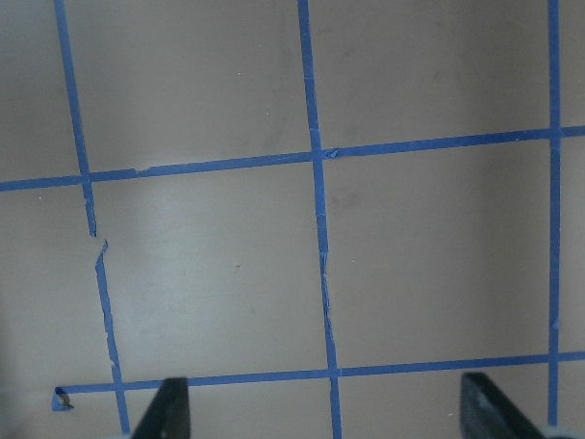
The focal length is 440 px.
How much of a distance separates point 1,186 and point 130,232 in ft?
0.48

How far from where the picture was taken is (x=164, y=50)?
17.60 inches

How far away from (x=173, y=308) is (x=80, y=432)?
0.644 feet

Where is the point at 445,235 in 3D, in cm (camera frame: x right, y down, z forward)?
(15.9, 1.7, 46.5)

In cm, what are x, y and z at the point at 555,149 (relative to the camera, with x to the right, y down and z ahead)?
(26.4, -7.0, 44.6)

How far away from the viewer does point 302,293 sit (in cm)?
48.2

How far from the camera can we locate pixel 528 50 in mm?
432

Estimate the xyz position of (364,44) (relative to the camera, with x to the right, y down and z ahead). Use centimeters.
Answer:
(7.1, -17.2, 43.8)

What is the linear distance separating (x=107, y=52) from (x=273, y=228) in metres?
0.25

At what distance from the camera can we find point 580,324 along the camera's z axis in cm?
47.4

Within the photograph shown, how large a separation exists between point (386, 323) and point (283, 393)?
14.1 centimetres

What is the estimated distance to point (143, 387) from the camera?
509 millimetres

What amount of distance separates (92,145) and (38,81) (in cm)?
8.4

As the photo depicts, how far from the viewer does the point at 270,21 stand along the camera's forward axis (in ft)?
1.44

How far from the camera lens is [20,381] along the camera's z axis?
514mm

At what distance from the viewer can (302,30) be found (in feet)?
1.44

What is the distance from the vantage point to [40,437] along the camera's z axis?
52.5 centimetres

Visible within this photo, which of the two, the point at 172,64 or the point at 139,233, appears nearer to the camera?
the point at 172,64

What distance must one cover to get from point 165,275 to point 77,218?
0.371ft
